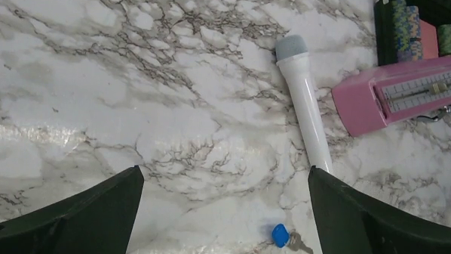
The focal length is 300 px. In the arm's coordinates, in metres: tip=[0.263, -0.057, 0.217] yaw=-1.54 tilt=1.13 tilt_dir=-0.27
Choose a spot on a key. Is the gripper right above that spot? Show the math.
Key: pixel (296, 243)
Going straight down, the gripper lands at: (133, 182)
Gap right in the picture ≈ 0.231 m
Gap up in the picture ≈ -0.085 m
Picture right, in the arm's axes = (cos(yaw), sin(yaw)) = (cos(-1.54), sin(-1.54)) = (0.031, -1.000)
Picture up, in the arm's axes = (-sin(yaw), cos(yaw)) = (1.000, 0.031)
Move = gap right · picture right + gap up · picture up = 0.231 · (0.031, -1.000) + (-0.085) · (1.000, 0.031) = (-0.078, -0.234) m
Target = tip + move = (0.263, -0.057) + (-0.078, -0.234) = (0.185, -0.291) m
Length of the move = √((-0.078)² + (-0.234)²) = 0.247 m
Lined up (within 0.02 m)? 0.247 ≥ 0.02, so no
